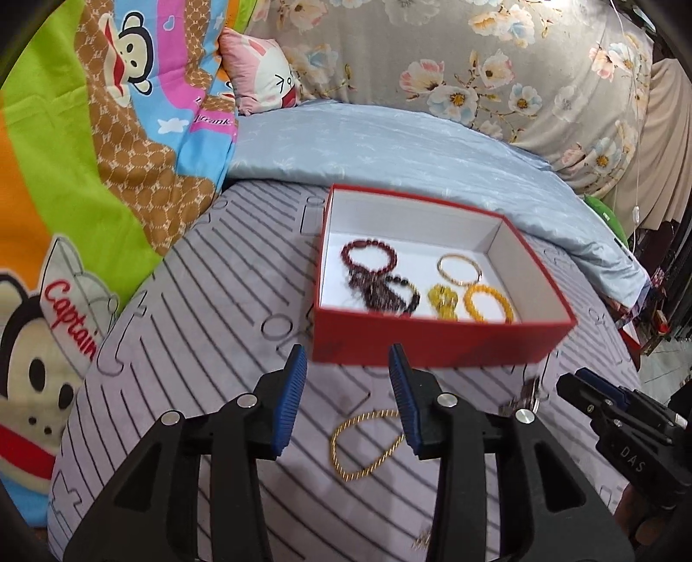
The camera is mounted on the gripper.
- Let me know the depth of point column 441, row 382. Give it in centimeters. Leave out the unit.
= 19.4
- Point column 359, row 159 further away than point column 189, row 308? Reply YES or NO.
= YES.
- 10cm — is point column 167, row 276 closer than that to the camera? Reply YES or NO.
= NO.
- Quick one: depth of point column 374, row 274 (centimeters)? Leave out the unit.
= 26.9
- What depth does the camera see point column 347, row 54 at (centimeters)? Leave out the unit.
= 78.2
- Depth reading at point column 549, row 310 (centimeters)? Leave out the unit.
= 20.9
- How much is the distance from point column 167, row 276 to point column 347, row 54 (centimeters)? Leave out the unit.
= 107.7
